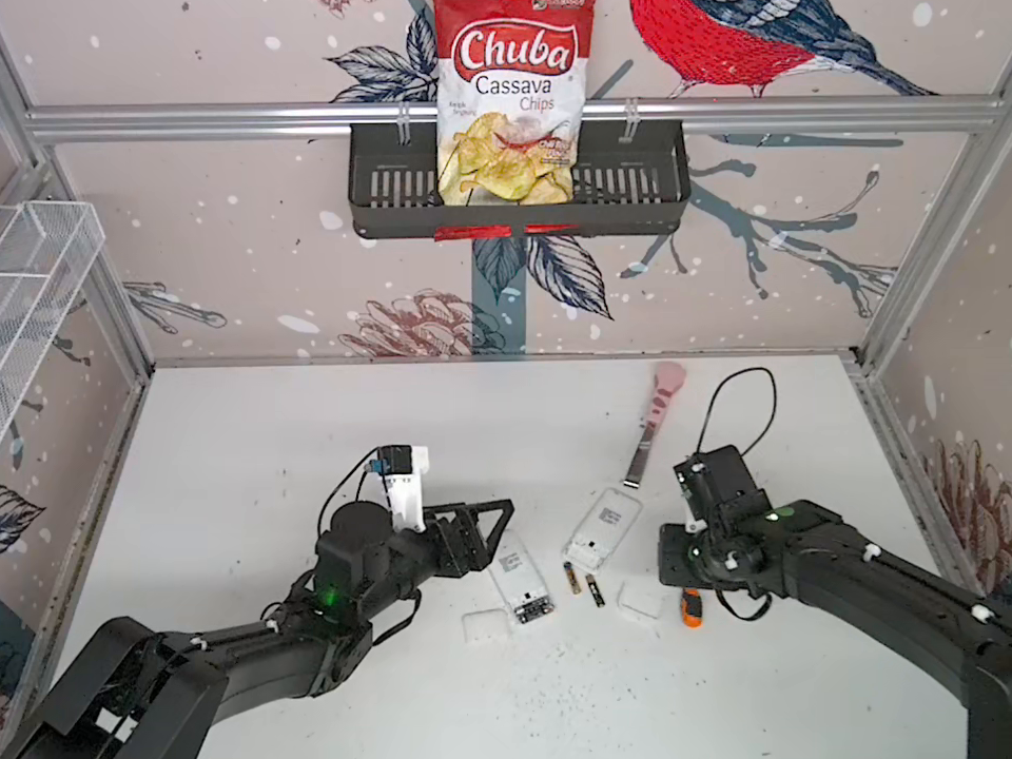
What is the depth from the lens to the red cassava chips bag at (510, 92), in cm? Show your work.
Actual size ≈ 17.1 cm
Edges: (435, 92), (586, 92)
Size in pixels = 586 - 435 = 151 px
Focal length ≈ 770 px
Distance = focal length · actual size / size in pixels = 770 · 17.1 / 151 = 87.2 cm
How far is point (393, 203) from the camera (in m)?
0.949
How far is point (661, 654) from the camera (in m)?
0.922
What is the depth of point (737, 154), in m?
1.025
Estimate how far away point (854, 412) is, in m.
1.187
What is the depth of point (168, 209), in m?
1.081
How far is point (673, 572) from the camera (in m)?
0.820
